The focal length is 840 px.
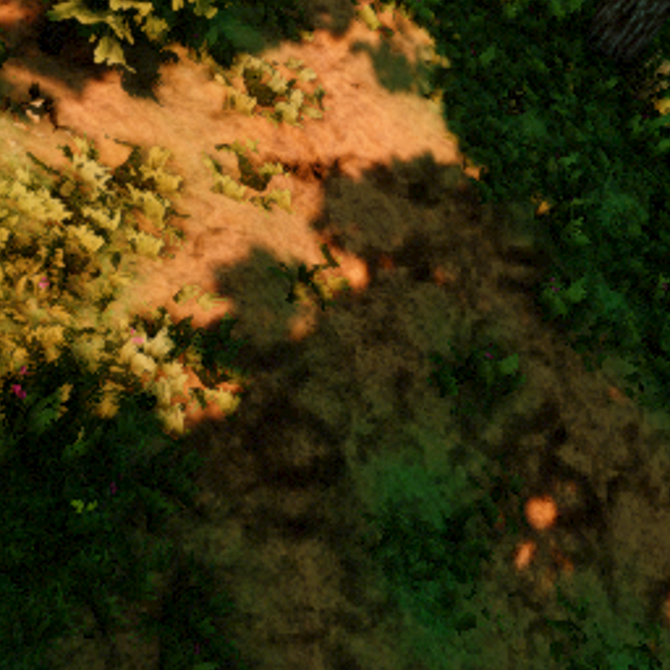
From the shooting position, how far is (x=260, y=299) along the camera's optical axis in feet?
22.8

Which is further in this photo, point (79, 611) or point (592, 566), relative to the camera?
point (592, 566)

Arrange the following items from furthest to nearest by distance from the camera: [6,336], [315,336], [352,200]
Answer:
[352,200] > [315,336] > [6,336]

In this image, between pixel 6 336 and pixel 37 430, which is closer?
pixel 37 430

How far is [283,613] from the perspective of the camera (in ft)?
18.8

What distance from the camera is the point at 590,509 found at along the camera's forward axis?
26.5ft

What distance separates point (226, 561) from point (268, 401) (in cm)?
138

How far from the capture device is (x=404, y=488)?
690 cm

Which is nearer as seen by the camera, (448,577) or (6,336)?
(6,336)

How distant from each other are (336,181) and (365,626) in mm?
4269

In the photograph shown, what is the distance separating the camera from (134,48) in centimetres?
760

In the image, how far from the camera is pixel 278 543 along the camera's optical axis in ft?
19.6

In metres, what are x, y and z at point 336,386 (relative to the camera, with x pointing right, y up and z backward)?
(0.01, -0.46, -7.04)

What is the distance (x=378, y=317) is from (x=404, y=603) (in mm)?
2625

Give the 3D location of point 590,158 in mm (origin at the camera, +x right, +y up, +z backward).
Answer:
(3180, 2153, -10668)

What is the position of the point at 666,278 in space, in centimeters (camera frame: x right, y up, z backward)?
(394, 63, -1006)

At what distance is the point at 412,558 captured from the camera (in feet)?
21.6

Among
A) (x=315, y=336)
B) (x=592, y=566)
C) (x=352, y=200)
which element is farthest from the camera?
(x=352, y=200)

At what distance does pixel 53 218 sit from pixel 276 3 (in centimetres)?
399

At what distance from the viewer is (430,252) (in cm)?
860

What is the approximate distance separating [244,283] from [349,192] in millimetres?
1911

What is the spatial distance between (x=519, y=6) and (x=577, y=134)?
6.09 ft

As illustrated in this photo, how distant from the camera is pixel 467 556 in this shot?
22.5 feet
